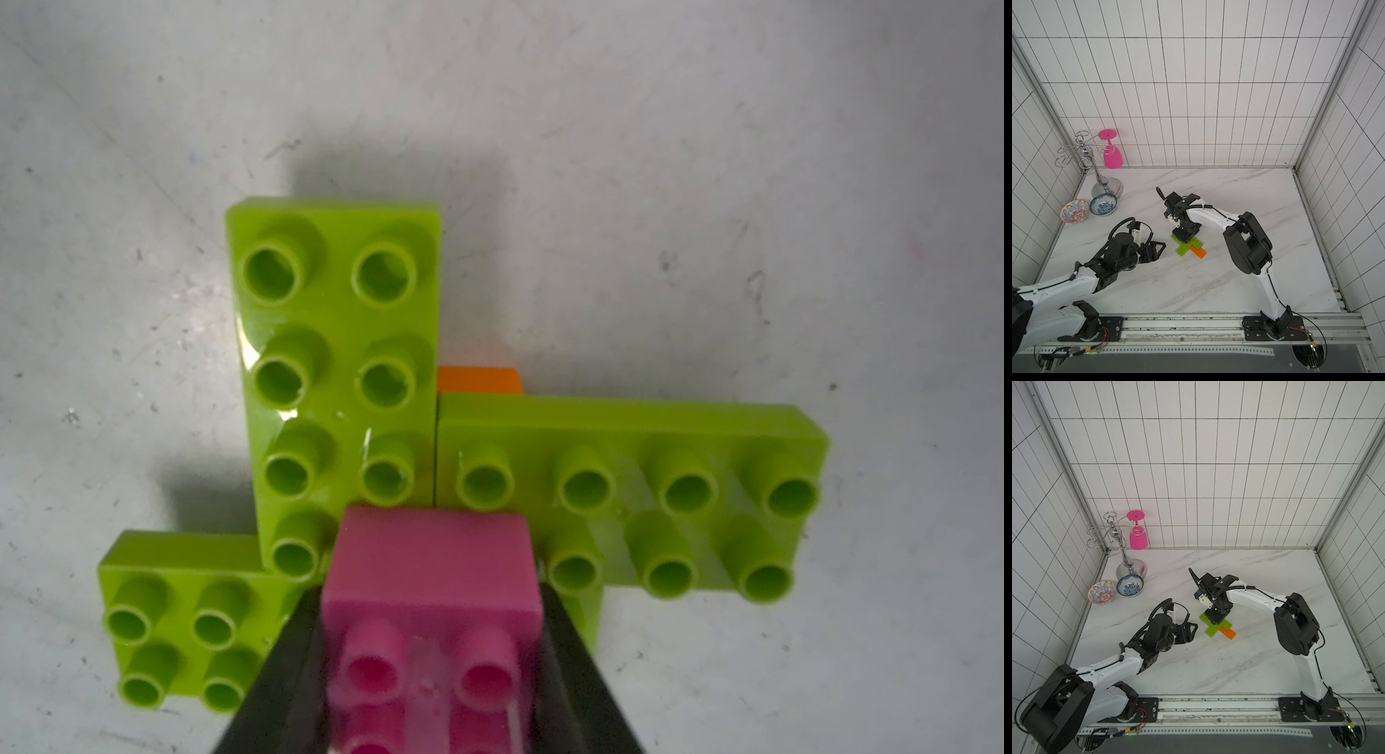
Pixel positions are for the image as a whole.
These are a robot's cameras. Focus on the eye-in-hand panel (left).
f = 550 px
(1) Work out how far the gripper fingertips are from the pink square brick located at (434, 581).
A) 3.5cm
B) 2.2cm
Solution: B)
